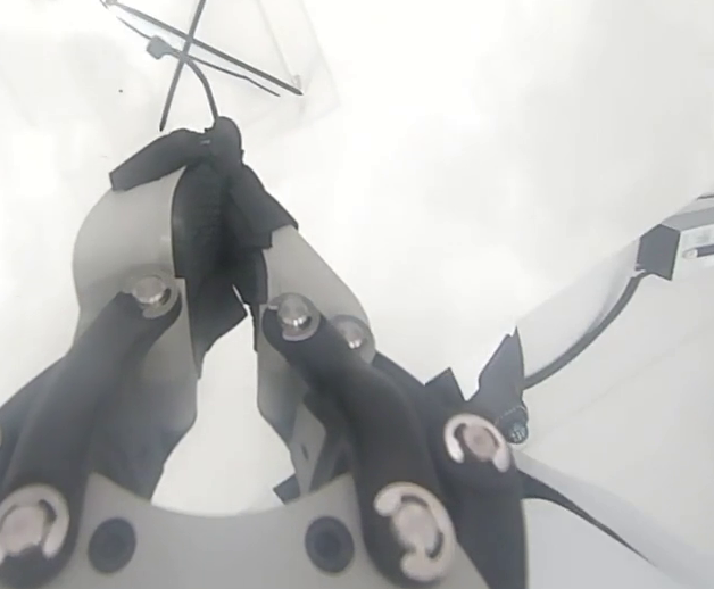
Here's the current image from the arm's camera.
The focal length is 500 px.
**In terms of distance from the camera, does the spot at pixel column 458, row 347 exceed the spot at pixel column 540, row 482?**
No.

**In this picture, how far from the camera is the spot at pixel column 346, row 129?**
About 9.9 inches.

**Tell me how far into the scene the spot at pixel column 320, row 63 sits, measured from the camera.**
About 9.1 inches.

